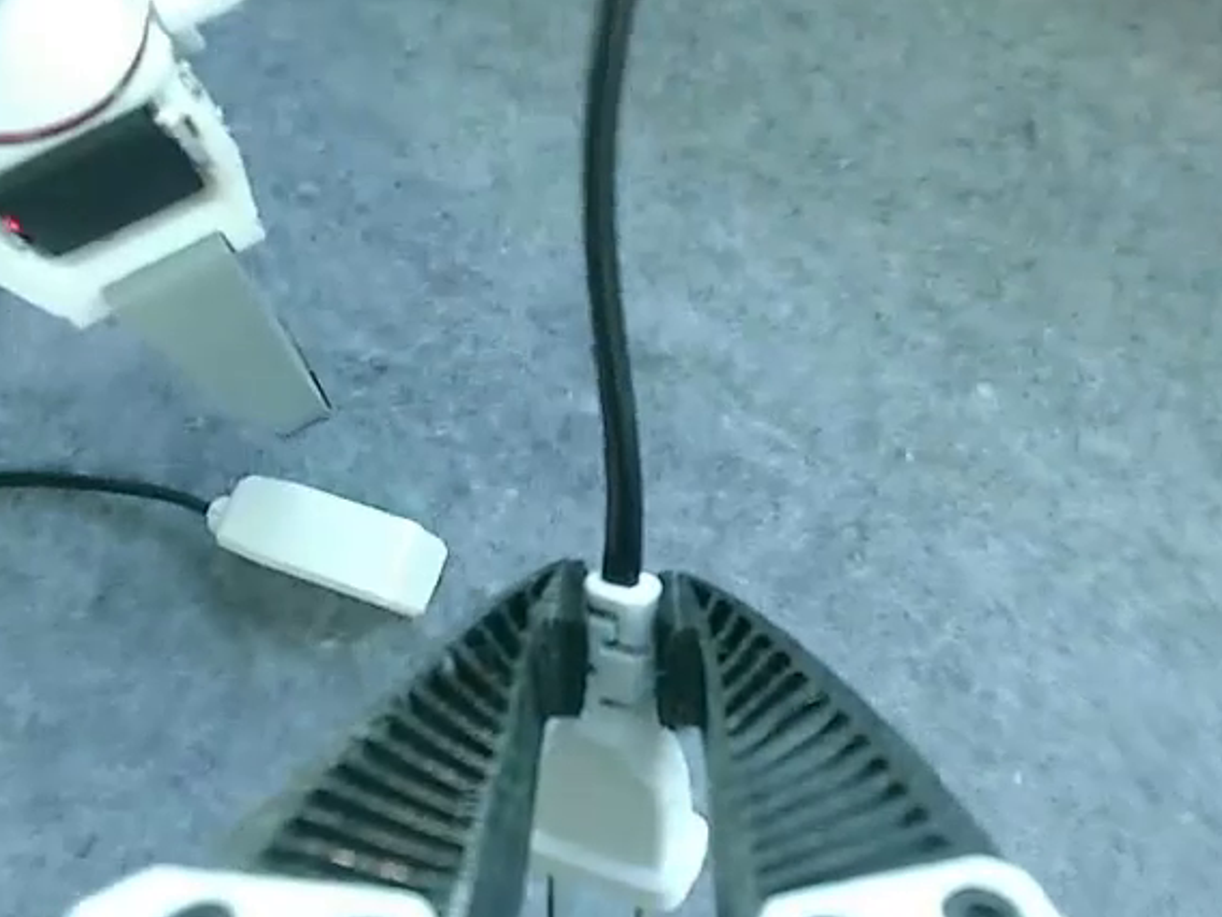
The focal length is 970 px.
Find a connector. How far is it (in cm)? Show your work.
Pixel: (332, 545)
Opposite edges: (309, 584), (340, 498)
Apparent size = √((340 − 309)² + (584 − 498)²) = 91 px
Real size ≈ 2.0 cm
Depth = focal length × real size ÷ apparent size = 970 × 2.0 ÷ 91 = 21.3 cm
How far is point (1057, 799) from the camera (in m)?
0.244
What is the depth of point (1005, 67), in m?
0.327
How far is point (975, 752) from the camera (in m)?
0.247
